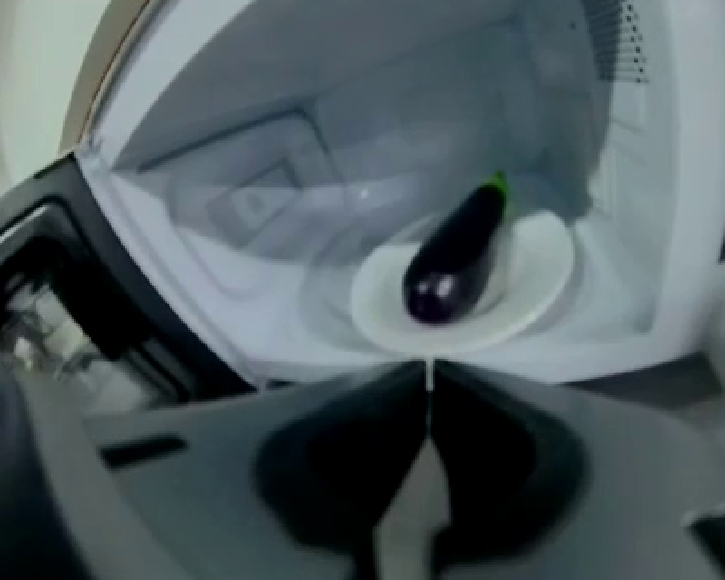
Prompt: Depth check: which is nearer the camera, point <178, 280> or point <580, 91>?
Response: point <580, 91>

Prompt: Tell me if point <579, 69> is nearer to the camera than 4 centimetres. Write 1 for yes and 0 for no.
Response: 0

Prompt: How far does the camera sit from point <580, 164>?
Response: 13.0 centimetres

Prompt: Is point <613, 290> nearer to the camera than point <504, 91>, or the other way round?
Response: point <613, 290>

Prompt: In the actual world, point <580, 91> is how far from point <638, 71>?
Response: 6.9 centimetres

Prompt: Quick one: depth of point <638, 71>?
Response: 4.0 centimetres

